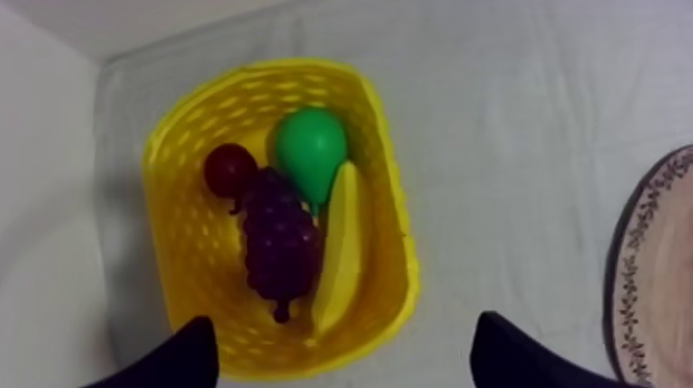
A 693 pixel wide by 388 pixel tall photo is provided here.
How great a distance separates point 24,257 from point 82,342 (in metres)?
0.12

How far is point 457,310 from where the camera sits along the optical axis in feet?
1.28

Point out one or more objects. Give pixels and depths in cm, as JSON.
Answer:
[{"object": "small red fruit", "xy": [230, 167], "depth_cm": 37.1}, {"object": "banana", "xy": [341, 249], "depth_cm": 33.1}, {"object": "green pear", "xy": [311, 149], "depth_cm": 34.9}, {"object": "grapes", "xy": [278, 244], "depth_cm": 33.5}, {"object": "yellow basket", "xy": [184, 154], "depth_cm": 34.7}]

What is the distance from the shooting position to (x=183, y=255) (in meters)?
0.33

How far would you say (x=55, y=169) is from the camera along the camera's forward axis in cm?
37.7

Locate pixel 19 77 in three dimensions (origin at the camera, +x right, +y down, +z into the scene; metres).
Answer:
(-0.325, -0.118, 0.328)

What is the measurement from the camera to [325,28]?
43.4 centimetres

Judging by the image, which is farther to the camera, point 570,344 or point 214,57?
point 214,57

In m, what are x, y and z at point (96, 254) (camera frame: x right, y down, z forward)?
(-0.283, 0.068, 0.428)

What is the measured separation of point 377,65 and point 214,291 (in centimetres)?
26.6

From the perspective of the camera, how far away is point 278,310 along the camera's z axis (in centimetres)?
34.2

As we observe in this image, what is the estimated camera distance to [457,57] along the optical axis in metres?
0.41

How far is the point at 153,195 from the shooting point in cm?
31.4

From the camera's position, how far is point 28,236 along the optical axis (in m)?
0.33

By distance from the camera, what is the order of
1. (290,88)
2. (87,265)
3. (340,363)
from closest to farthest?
(340,363) → (290,88) → (87,265)

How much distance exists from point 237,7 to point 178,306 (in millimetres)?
324

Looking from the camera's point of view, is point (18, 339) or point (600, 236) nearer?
point (18, 339)

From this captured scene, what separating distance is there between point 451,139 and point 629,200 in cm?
20.2
